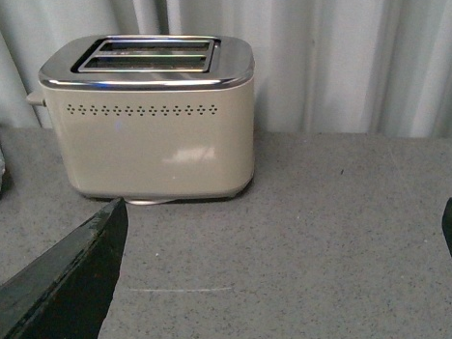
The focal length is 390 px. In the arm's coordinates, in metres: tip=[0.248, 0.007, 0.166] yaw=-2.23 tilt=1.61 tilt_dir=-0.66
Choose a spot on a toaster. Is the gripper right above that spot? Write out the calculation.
Toaster: at (154, 117)
Spot straight below the gripper: below the image
Gap right in the image ≈ -0.116 m
Gap up in the image ≈ 0.303 m
Image right, in the arm's axes = (cos(yaw), sin(yaw)) = (cos(-2.23), sin(-2.23)) = (-0.612, -0.790)
Image up, in the arm's axes = (-sin(yaw), cos(yaw)) = (0.790, -0.612)
Move = gap right × image right + gap up × image up = -0.116 × (-0.612, -0.790) + 0.303 × (0.790, -0.612) = (0.310, -0.094) m
New position = tip + move = (0.248, 0.007) + (0.310, -0.094) = (0.558, -0.087) m
Length of the move = √(0.310² + (-0.094)²) = 0.324 m
Lined up (within 0.02 m)? 0.324 ≥ 0.02, so no
